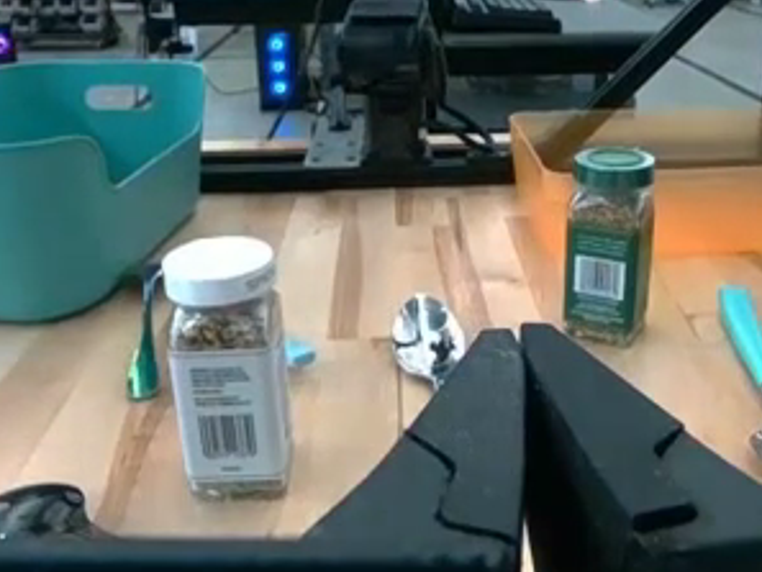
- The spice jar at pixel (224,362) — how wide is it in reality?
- 4.5 centimeters
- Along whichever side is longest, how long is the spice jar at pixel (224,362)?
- 11.1 centimeters
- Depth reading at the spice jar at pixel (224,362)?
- 33.6 centimeters
